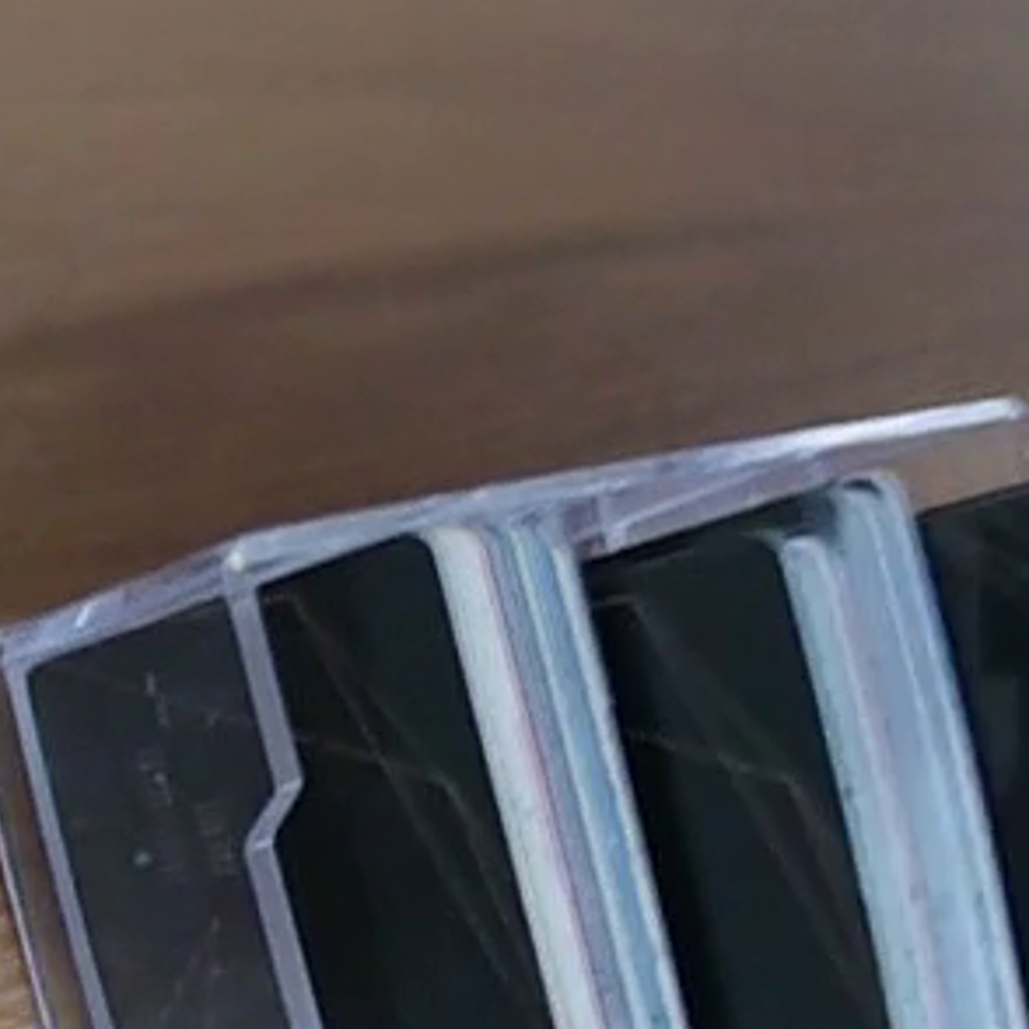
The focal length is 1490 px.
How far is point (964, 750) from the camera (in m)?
0.15
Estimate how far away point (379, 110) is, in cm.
20.8
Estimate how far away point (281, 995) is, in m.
0.14
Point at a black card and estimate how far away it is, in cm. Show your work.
Location: (705, 652)
Endpoints: (675, 970), (866, 925)
Size in the image = sqrt((866 - 675)**2 + (970 - 925)**2) = 196 px
True size ~ 2.0 cm
Depth = focal length * true size / size in the image = 1490 * 2.0 / 196 = 15.2 cm
